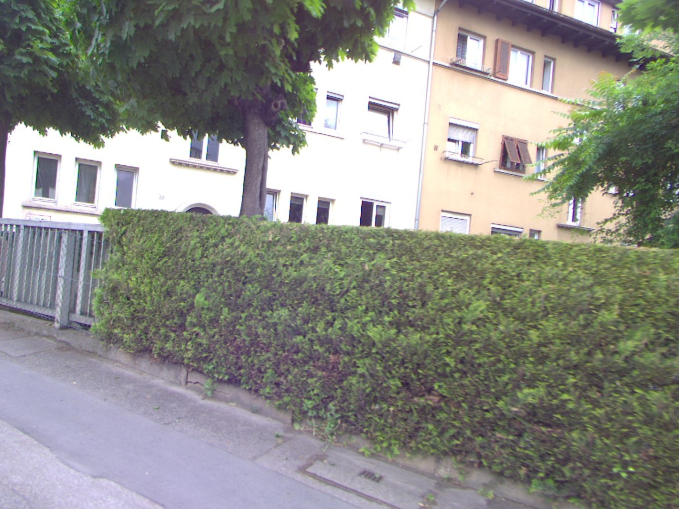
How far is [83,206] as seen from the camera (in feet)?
35.1

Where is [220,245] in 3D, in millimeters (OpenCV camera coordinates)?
(-1061, -76, 4100)

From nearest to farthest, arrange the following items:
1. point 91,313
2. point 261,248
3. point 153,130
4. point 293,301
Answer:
point 293,301 < point 261,248 < point 153,130 < point 91,313

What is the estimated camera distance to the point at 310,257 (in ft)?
12.2

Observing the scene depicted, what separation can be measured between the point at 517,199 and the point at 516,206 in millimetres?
221

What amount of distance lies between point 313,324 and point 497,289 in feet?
4.37

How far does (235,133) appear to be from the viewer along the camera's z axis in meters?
4.35

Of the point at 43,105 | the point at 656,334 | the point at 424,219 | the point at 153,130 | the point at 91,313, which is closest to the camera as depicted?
the point at 656,334

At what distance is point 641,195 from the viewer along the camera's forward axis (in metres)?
9.58

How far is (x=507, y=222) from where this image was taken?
55.0 feet

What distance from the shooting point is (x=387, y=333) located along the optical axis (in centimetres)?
331

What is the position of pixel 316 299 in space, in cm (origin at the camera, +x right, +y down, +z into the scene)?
(-18, 33, 358)

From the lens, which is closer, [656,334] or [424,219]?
[656,334]

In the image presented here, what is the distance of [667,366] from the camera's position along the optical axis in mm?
2637

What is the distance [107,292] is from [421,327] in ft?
10.6

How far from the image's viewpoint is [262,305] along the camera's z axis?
377 cm

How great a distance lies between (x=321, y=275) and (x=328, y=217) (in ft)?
37.9

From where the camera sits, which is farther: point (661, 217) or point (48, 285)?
point (661, 217)

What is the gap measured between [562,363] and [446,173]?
1338 cm

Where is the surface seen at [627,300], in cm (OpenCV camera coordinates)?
(159, 25, 276)

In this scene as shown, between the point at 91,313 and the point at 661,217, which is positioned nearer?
the point at 91,313

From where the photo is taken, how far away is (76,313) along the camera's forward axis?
212 inches

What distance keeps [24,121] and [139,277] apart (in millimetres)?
4017
